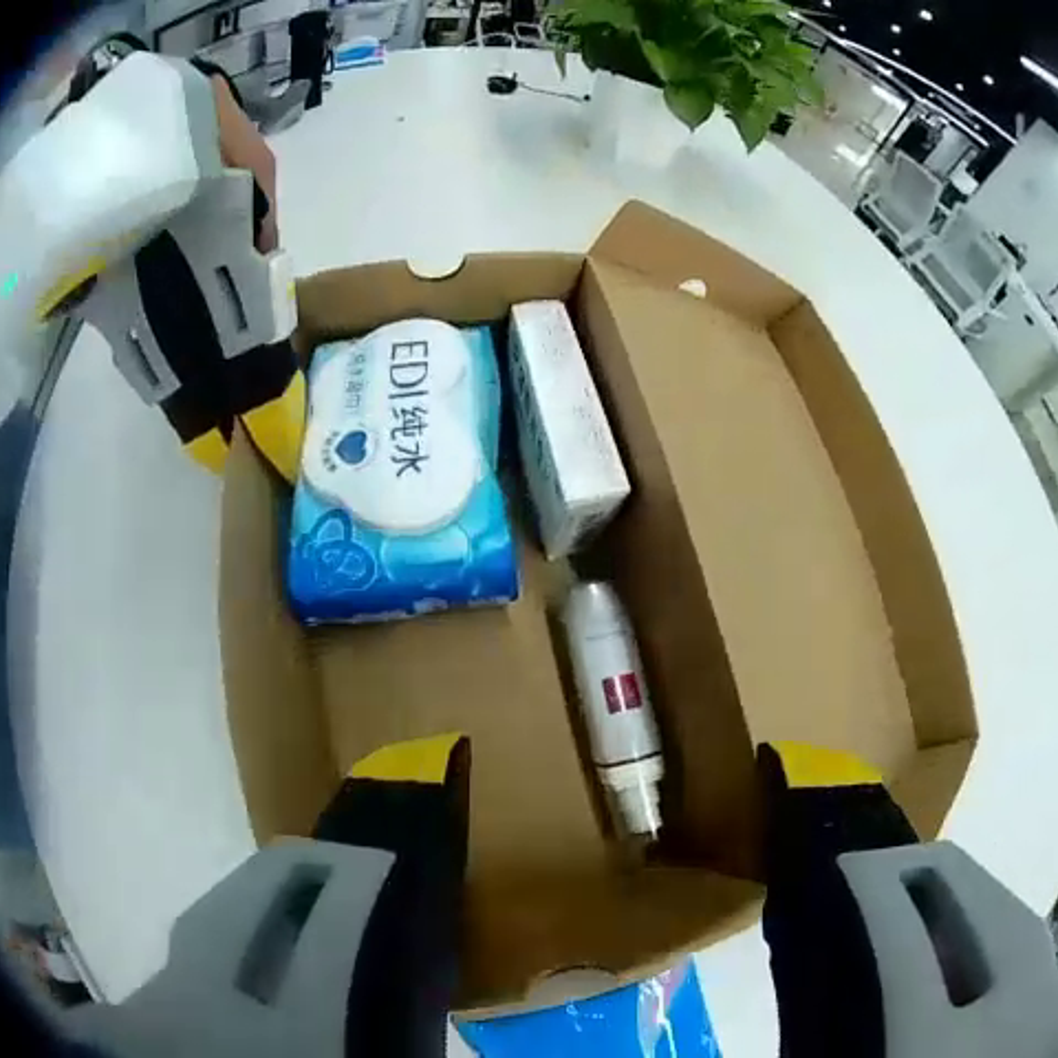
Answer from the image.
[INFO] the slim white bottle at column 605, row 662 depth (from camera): 189 mm.
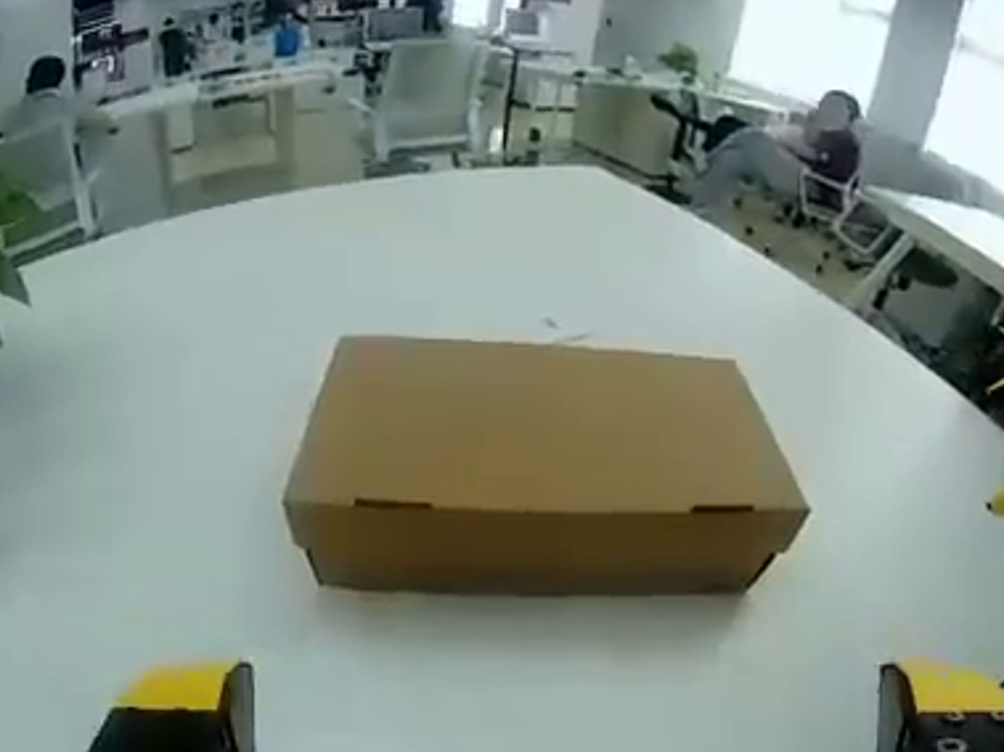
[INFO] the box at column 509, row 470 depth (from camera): 308 mm.
